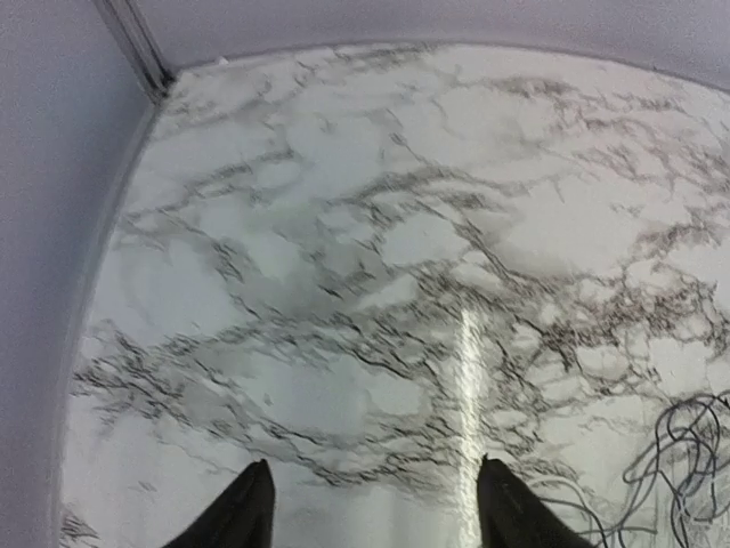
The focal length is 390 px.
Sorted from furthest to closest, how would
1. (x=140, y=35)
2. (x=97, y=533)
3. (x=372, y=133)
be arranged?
(x=140, y=35), (x=372, y=133), (x=97, y=533)

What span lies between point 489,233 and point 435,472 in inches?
6.23

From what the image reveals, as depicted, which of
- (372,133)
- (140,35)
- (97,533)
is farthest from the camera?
(140,35)

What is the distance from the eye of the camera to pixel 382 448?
206 mm

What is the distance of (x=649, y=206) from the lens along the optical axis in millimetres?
256

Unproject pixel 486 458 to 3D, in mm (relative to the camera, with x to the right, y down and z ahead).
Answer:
(65, 101, 198)

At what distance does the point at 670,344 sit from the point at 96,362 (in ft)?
1.376

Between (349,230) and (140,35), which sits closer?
(349,230)

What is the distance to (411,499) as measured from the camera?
0.192m

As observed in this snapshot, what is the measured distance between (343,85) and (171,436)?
325mm

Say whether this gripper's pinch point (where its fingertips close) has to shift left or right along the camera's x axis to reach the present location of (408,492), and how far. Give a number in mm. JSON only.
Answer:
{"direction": "right", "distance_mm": 20}

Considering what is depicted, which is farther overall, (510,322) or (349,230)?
(349,230)

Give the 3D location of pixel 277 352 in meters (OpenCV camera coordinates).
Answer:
(-0.059, 0.044, 0.233)

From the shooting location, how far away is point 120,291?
0.260 m

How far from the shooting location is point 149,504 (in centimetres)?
19.6

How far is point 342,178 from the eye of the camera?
28.3 centimetres

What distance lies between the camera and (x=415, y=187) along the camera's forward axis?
0.275 m

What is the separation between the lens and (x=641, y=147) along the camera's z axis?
11.10 inches

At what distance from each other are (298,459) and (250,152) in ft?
0.792

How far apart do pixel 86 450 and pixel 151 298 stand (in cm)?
12.8

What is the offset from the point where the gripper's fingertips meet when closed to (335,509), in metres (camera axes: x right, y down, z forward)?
(-0.022, 0.076, 0.100)

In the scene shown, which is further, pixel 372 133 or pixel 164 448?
pixel 372 133

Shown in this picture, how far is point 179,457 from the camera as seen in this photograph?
0.684 feet

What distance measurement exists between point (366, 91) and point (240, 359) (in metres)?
0.253

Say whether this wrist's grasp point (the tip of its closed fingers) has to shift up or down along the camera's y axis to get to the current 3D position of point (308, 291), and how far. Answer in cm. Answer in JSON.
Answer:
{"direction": "up", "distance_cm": 4.7}

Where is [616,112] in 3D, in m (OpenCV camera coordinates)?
(0.240, -0.166, 0.301)

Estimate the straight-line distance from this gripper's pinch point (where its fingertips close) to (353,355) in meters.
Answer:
0.137
